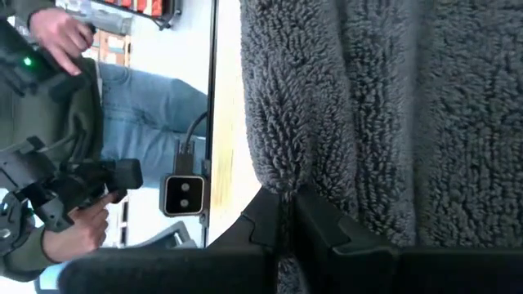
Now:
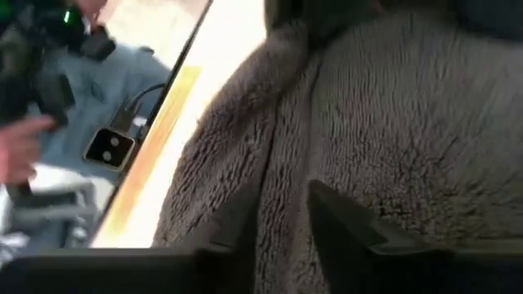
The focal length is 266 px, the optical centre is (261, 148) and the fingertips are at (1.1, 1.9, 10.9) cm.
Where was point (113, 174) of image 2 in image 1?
[197, 216]
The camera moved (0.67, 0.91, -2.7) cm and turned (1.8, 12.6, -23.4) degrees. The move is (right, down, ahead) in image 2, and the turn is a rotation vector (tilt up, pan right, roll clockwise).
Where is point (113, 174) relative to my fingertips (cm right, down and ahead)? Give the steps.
Same point in image 1: (197, 216)
Lens distortion: small
Without the rotation = (197, 216) rotated by (-1.8, -12.6, 23.4) degrees = (105, 185)
Parallax in y = 185 - 174 = 11 px
Pixels from centre = 185 - 148 = 37 px
Depth = (focal length * move down - pixels from centre * move ahead) / parallax = (266 * 0.91 - 37 * (-2.7)) / 11 = (242.06 - (-99.9)) / 11 = 341.96 / 11 = 31.1 cm
Right of the camera ≈ -17.5 cm
Down from the camera ≈ 3.1 cm
Offset = (right, down, depth) - fingertips = (-17.5, 3.1, 31.1) - (1.1, 1.9, 10.9) = (-18.6, 1.2, 20.2) cm
Would closing now pinch that exact spot? no
